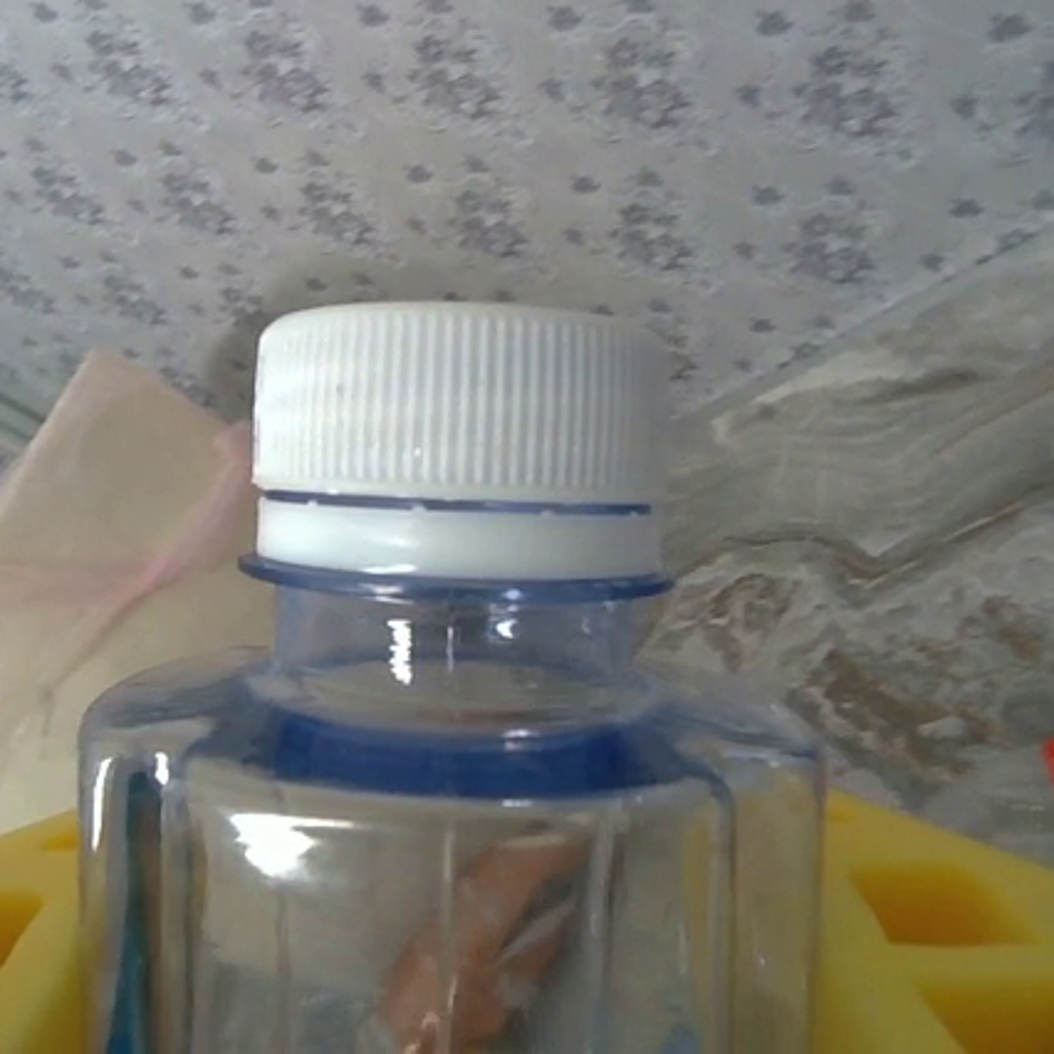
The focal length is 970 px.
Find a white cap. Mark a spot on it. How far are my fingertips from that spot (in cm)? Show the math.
Where the fingertips would meet: pixel (437, 827), depth ≈ 9.3 cm
White cap: pixel (426, 409), depth ≈ 7.2 cm
Forward = object depth - fingertip depth = 7.2 - 9.3 = -2.1 cm
Right of the fingertips ≈ -0.1 cm
Down from the fingertips ≈ -3.9 cm
Straight-line distance = sqrt(forward^2 + right^2 + down^2) = sqrt((-2.1)^2 + (-0.1)^2 + (-3.9)^2) = 4.4 cm
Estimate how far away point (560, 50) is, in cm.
42.7
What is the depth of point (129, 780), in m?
0.064
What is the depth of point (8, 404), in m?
0.776
